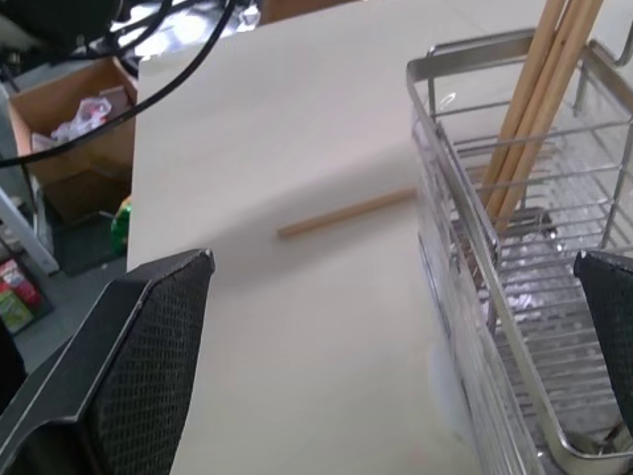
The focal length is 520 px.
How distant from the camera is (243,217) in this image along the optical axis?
425mm

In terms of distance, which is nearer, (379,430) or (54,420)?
(54,420)

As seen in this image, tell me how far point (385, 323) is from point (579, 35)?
18.9 cm

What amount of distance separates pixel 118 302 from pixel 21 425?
0.066 feet

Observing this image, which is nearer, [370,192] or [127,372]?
[127,372]

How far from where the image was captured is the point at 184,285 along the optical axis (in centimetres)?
8.7

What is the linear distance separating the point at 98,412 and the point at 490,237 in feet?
0.421

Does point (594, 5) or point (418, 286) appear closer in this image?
point (594, 5)

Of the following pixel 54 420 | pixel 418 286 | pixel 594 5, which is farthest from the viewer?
pixel 418 286

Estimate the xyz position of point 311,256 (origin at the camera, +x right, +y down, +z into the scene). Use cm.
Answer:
(-0.4, 1.4, 37.9)

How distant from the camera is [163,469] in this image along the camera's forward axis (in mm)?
74

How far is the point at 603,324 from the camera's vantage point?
0.093 meters

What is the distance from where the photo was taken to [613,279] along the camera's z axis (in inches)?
3.53

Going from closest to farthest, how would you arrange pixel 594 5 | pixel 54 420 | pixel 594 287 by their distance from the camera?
1. pixel 54 420
2. pixel 594 287
3. pixel 594 5

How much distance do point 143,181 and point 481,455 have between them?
372 mm

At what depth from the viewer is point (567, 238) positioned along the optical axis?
0.972ft

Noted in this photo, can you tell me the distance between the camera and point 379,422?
0.280 metres

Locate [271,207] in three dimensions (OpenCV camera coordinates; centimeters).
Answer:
(-3.6, -2.5, 42.7)

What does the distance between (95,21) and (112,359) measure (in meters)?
0.257

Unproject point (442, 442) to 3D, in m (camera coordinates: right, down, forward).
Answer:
(0.064, 0.105, 0.266)

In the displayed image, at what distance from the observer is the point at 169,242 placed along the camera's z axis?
41.9cm

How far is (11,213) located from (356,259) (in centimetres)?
119.0

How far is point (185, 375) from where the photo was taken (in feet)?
0.276
